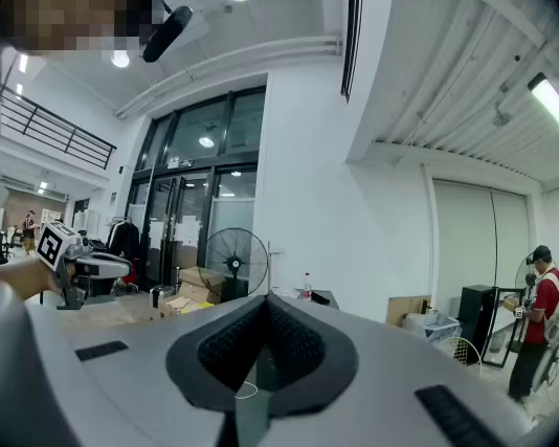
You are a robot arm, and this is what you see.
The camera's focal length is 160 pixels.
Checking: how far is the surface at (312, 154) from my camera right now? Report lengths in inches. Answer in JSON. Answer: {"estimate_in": 76.9}
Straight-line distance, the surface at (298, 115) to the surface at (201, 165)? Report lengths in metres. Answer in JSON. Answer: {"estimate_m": 1.831}
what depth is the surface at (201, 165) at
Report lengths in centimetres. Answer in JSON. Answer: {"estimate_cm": 253.7}
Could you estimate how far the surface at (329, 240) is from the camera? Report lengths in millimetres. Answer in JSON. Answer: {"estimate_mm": 1798}
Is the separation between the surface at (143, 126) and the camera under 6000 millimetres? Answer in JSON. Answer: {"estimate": true}
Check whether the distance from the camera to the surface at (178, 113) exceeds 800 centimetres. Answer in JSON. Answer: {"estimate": false}
